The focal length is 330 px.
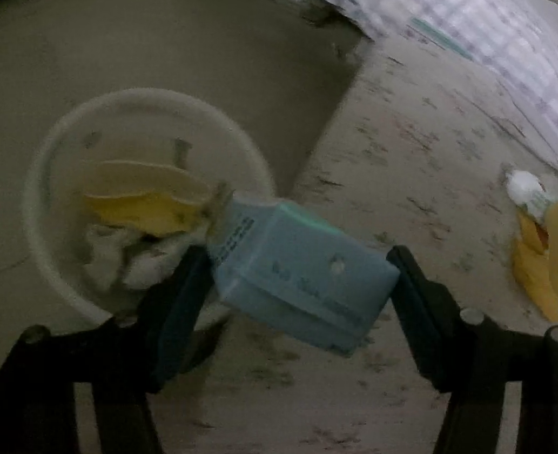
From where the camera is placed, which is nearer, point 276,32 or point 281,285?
point 281,285

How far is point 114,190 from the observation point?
29.6cm

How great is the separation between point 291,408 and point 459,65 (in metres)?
0.429

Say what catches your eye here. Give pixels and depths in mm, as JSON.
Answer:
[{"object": "white bin", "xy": [40, 176], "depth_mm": 181}, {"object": "blue carton", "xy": [305, 272], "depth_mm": 95}]

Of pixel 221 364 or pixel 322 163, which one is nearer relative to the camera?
pixel 221 364

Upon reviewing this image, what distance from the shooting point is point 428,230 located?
0.860 feet

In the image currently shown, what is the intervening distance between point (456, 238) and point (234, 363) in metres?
0.214

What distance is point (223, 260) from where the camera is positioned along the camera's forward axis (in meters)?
0.102

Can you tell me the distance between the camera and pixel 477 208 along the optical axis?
0.296m

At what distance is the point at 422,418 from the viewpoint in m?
0.200

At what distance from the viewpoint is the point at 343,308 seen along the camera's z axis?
0.094 meters

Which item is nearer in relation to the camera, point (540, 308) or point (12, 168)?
point (540, 308)

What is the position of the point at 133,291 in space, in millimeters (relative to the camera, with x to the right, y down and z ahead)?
(-143, 68, 305)

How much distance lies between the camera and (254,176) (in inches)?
9.85

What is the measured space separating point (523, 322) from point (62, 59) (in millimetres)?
864

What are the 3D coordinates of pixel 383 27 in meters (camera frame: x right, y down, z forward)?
(0.173, -0.324, 0.456)

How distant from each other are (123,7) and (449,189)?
2.621 feet

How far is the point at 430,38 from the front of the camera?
15.63 inches
